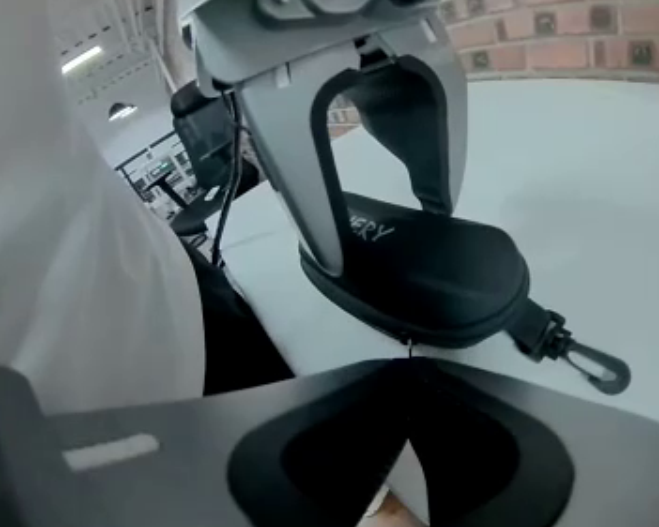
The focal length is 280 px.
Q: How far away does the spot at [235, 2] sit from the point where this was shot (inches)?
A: 2.9 inches.
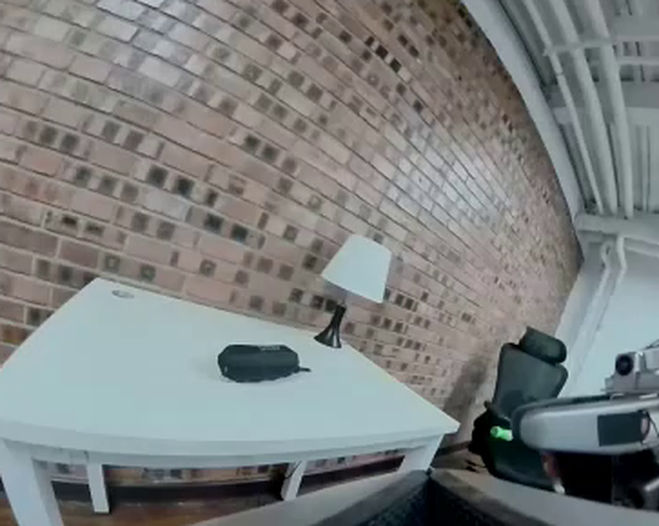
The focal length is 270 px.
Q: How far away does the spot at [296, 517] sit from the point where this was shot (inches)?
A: 2.4 inches.
